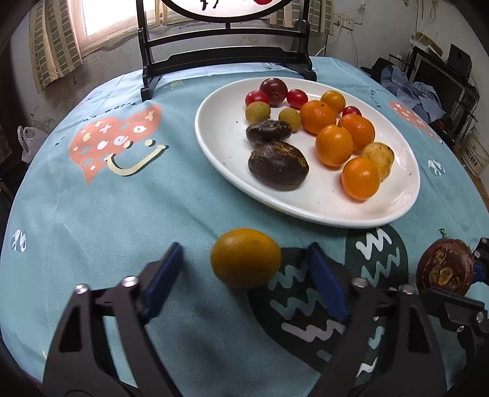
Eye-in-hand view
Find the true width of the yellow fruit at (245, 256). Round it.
4 cm
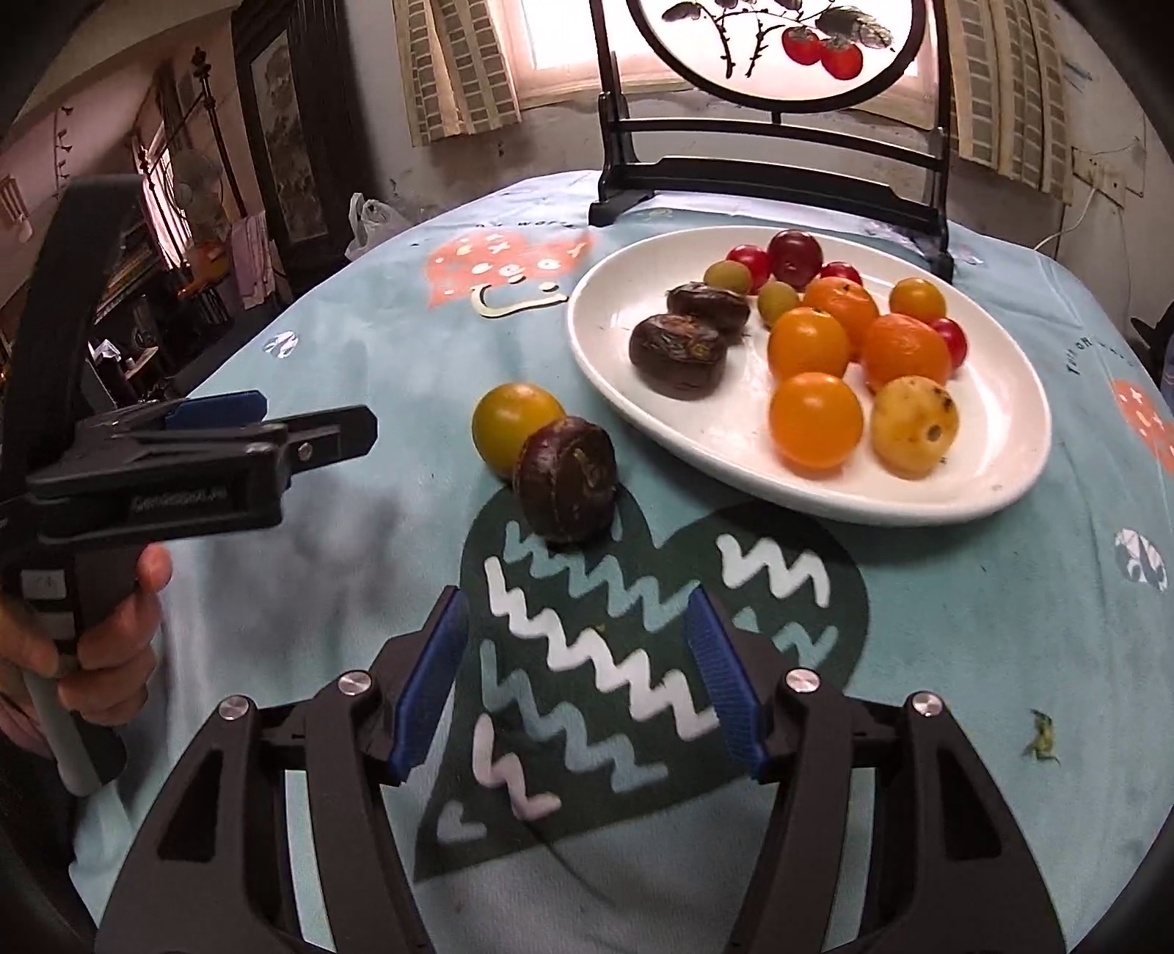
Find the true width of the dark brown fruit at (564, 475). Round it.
4 cm
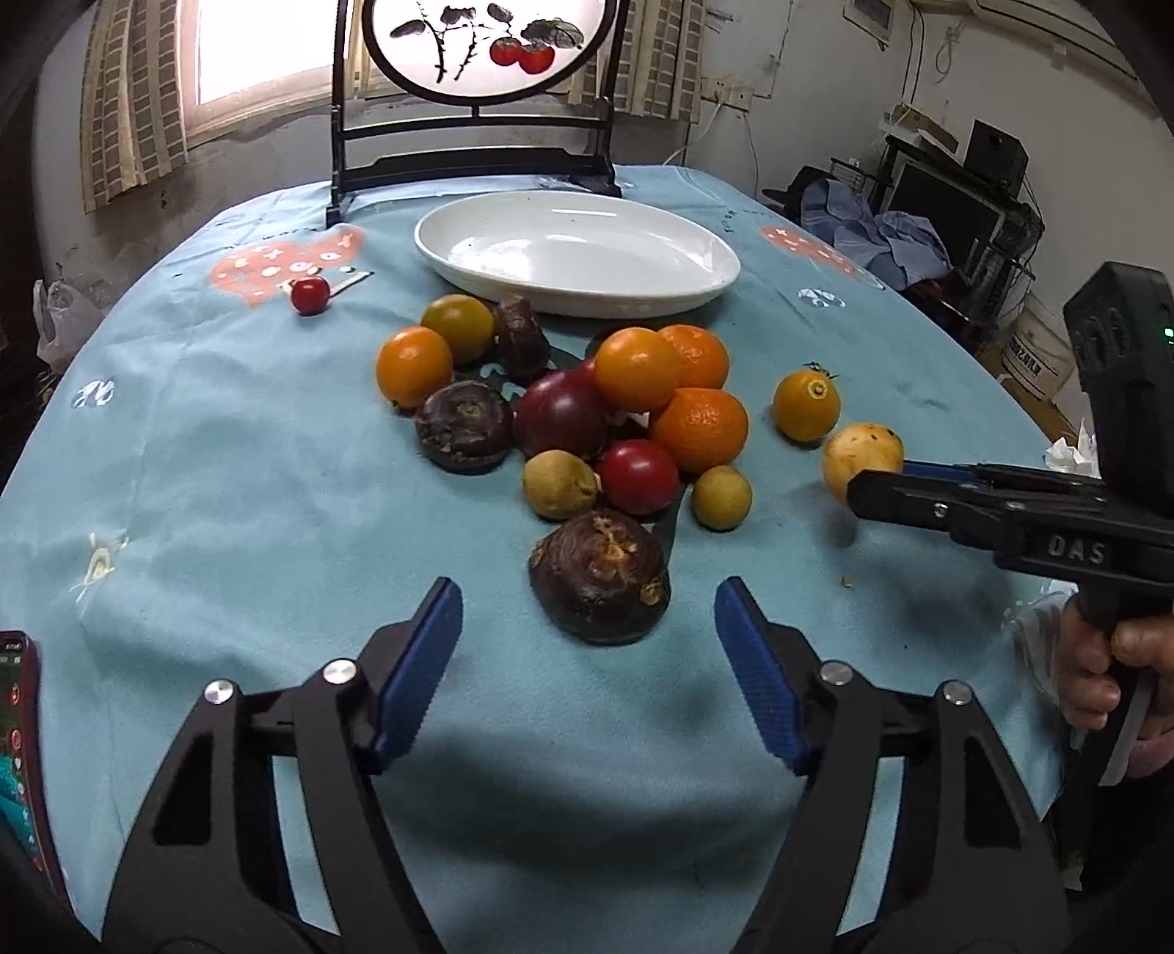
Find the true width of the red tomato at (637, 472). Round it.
3 cm
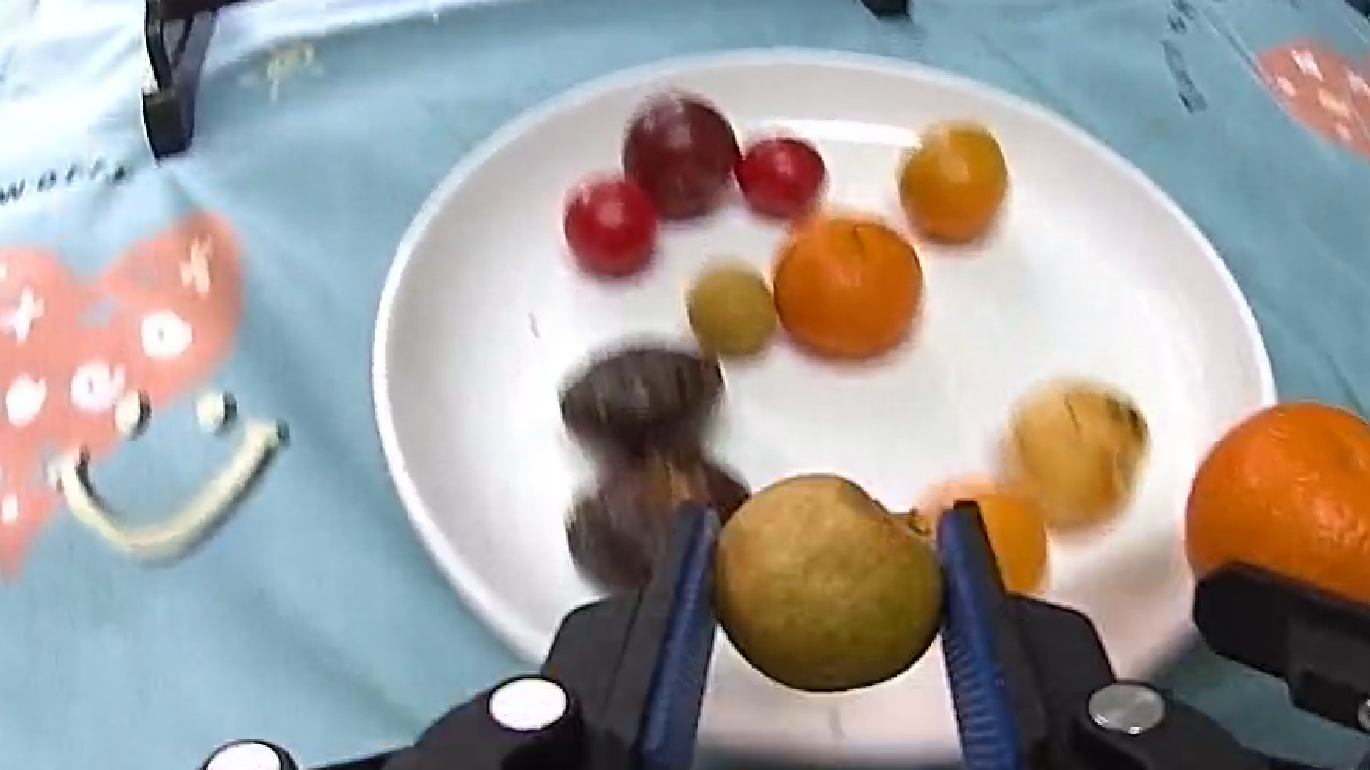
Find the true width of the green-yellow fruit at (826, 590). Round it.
3 cm
